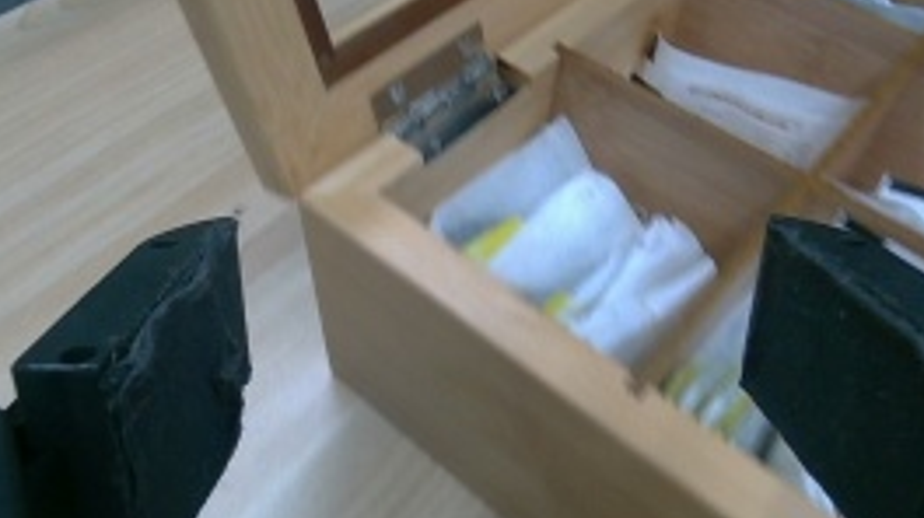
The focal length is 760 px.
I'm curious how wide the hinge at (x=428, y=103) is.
18 millimeters
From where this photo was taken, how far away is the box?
157 millimeters
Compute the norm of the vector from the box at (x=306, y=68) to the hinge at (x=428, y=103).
34 millimeters
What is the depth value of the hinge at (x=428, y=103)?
181 millimeters
